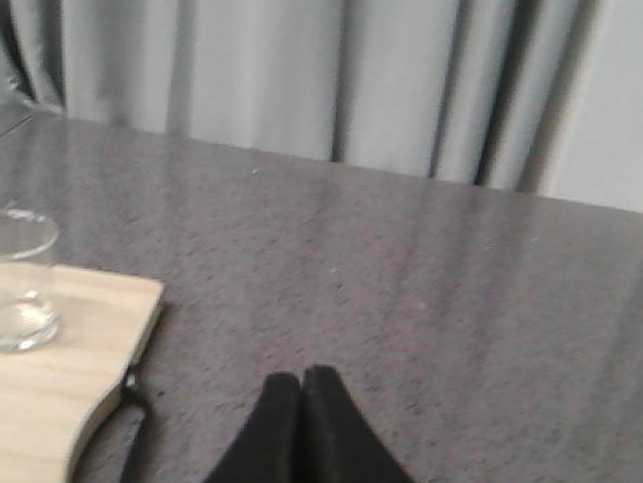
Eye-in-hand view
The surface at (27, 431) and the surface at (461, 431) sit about 22.1 cm from each other.
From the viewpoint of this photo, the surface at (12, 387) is 31.3 cm away.
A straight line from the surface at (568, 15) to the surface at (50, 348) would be 55.8 cm long.
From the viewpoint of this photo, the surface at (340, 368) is 39.8 cm away.
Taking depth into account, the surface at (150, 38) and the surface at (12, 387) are 47.4 cm apart.
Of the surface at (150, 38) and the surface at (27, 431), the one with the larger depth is the surface at (150, 38).
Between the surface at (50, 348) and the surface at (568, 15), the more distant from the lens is the surface at (568, 15).
